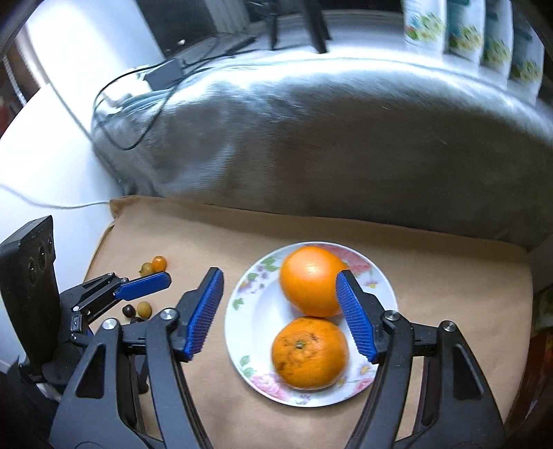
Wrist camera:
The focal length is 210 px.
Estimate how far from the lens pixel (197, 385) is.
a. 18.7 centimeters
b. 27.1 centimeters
a. 18.7 centimeters
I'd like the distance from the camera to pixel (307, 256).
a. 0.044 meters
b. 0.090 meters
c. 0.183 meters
c. 0.183 meters
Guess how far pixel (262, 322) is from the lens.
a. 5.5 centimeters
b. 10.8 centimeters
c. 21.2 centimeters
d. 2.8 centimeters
c. 21.2 centimeters
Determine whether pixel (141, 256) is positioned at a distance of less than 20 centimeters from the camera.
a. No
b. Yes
a. No
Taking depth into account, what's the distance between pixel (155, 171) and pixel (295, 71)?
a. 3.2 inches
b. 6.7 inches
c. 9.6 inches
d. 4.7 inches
c. 9.6 inches
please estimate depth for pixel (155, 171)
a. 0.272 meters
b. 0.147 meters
a. 0.272 meters
